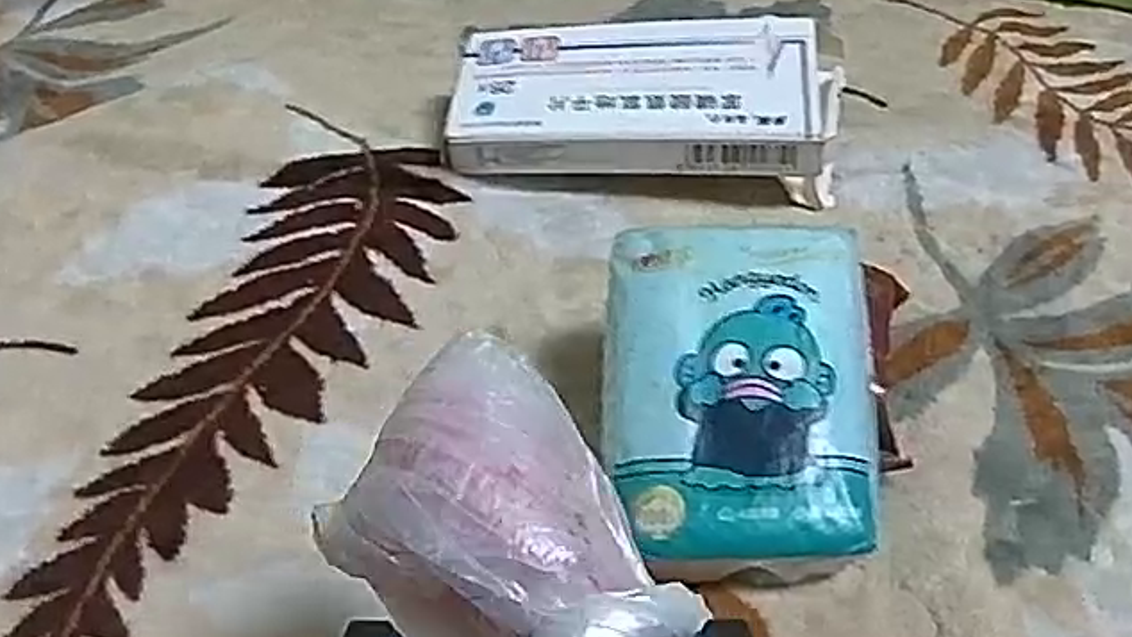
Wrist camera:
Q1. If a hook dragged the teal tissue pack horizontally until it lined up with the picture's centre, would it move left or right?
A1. left

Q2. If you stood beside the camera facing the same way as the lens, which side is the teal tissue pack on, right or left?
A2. right

